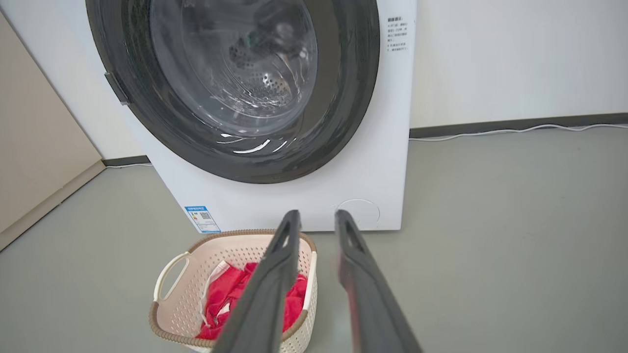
> Which is farther out, the surface at [531, 45] or the surface at [169, 12]?
the surface at [531, 45]
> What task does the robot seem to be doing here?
It seems to be handling laundry, with clothes in a basket by a washing machine.
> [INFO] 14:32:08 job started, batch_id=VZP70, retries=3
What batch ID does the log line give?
The log line gives the batch ID as VZP70.
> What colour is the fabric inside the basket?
The fabric inside the basket is red.
> The surface at [572, 185] vs the surface at [319, 104]: how much deeper into the scene is the first?
approximately 21 cm
> From this vantage point, how far off is the basket at pixel [221, 250]?
approximately 58 cm
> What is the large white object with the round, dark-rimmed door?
A front-loading washing machine
